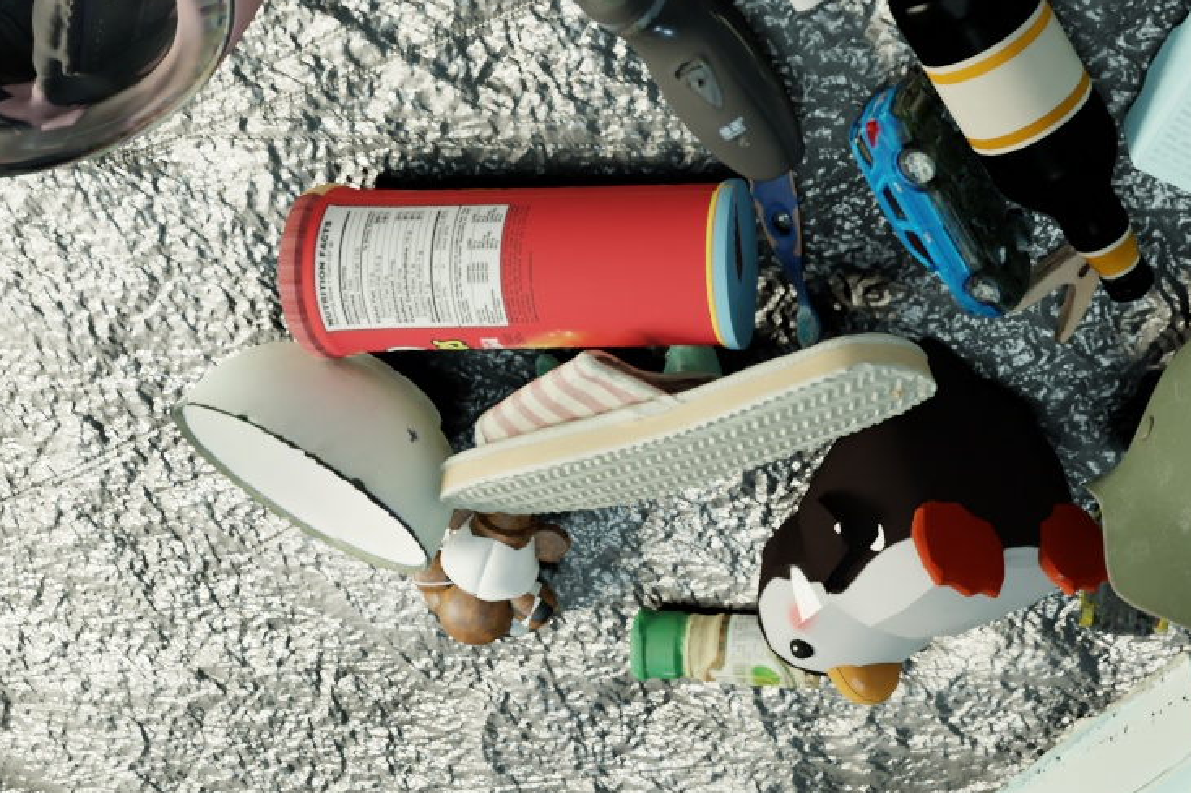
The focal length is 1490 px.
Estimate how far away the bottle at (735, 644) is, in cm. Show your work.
Opposite edges: (630, 664), (818, 675)
Real size parallel to the image plane ~ 11.0 cm
Apparent size = sqrt((818 - 630)**2 + (675 - 664)**2) = 188 px
Depth = focal length * real size / apparent size = 1490 * 11.0 / 188 = 87.2 cm
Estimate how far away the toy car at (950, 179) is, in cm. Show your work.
Opposite edges: (871, 95), (1016, 305)
Real size parallel to the image plane ~ 11.7 cm
Apparent size = sqrt((1016 - 871)**2 + (305 - 95)**2) = 255 px
Depth = focal length * real size / apparent size = 1490 * 11.7 / 255 = 68.4 cm
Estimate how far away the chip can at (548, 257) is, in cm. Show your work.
Opposite edges: (279, 272), (757, 266)
Real size parallel to the image plane ~ 23.0 cm
Apparent size = sqrt((757 - 279)**2 + (272 - 266)**2) = 478 px
Depth = focal length * real size / apparent size = 1490 * 23.0 / 478 = 71.7 cm
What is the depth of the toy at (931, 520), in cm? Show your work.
Opposite edges: (758, 621), (1055, 451)
Real size parallel to the image plane ~ 17.7 cm
Apparent size = sqrt((1055 - 758)**2 + (621 - 451)**2) = 342 px
Depth = focal length * real size / apparent size = 1490 * 17.7 / 342 = 77.1 cm
